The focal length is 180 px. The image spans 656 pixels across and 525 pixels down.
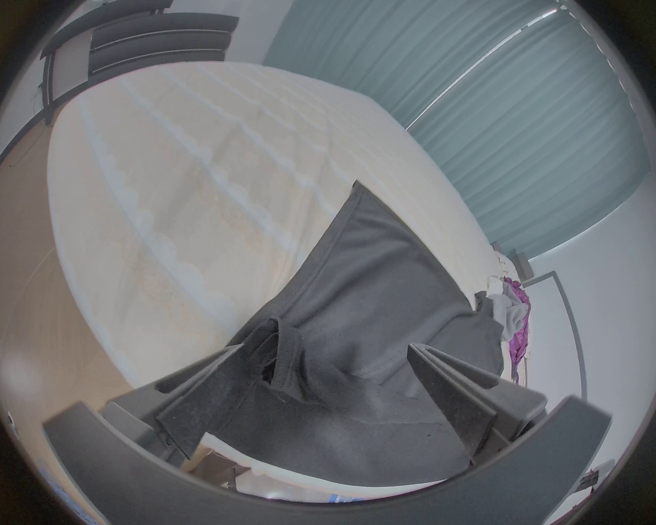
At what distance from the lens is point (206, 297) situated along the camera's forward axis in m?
0.10

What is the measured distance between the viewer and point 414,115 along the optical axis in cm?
102.5

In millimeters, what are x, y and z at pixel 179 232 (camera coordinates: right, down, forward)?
(-105, -21, 102)

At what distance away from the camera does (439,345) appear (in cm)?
21.4

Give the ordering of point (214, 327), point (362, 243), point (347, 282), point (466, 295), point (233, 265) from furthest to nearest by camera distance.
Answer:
1. point (466, 295)
2. point (362, 243)
3. point (347, 282)
4. point (233, 265)
5. point (214, 327)

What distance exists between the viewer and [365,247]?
199 mm

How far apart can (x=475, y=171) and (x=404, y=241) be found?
58.34 inches

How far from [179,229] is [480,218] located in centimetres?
186.4

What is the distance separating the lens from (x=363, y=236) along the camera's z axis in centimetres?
20.5

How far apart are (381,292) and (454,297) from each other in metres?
0.22

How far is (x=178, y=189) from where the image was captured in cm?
10.9

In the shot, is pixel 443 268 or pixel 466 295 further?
pixel 466 295

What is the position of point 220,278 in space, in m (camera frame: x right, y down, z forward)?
(-0.073, 0.010, 0.110)

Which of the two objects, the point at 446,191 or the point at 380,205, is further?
the point at 446,191

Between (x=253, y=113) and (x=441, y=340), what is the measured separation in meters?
0.43

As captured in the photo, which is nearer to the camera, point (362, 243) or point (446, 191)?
point (362, 243)

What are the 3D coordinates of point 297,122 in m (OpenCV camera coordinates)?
(-0.050, -0.236, 0.248)

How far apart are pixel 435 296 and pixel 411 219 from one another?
0.15 meters

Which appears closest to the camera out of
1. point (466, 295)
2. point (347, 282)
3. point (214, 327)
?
point (214, 327)

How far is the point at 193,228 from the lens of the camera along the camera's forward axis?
10.9 centimetres

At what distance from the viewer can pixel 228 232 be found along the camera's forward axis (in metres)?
0.12

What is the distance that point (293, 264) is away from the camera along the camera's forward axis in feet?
0.48

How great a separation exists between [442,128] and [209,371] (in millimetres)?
1681
